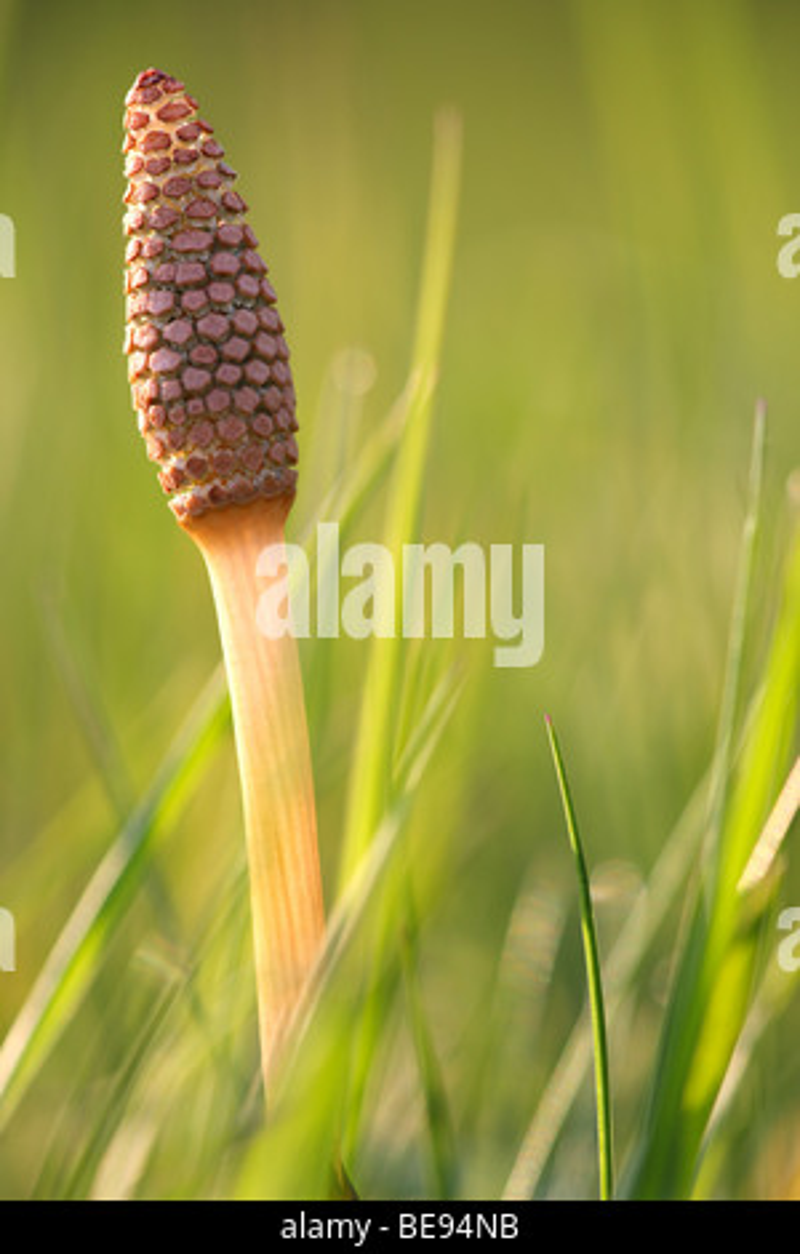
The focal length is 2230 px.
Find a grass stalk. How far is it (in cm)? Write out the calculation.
Pixel: (593, 972)
Endpoints: (550, 721), (609, 1196)
Size in the image = √((609 − 550)² + (1196 − 721)²) = 479 px
Real size ≈ 4.5 cm
Distance from the camera = focal length × real size / size in the image = 2230 × 4.5 / 479 = 20.9 cm
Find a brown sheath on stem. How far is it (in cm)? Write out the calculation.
Pixel: (230, 486)
Endpoints: (158, 70), (270, 1071)
Size in the image = √((270 − 158)² + (1071 − 70)²) = 1007 px
Real size ≈ 9.7 cm
Distance from the camera = focal length × real size / size in the image = 2230 × 9.7 / 1007 = 21.5 cm
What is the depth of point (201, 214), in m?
0.21
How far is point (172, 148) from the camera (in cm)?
21.7
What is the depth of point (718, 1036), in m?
0.21
